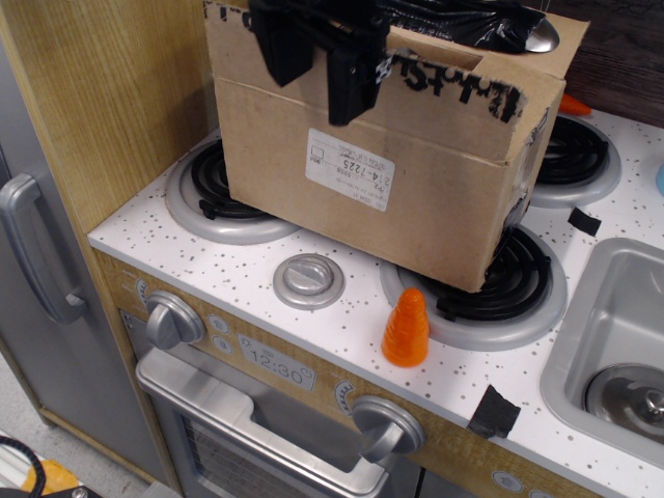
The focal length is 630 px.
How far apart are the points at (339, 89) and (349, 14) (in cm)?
3.7
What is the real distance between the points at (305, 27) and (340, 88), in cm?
4.0
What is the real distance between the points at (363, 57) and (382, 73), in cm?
1.2
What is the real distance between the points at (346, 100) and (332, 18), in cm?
4.2
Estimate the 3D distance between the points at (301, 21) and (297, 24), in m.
0.005
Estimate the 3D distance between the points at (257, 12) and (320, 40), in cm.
4.0
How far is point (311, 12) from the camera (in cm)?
30.1
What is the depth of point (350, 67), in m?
0.303
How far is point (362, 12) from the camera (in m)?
0.293
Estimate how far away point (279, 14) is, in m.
0.336
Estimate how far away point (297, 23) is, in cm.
32.8
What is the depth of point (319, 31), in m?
0.318
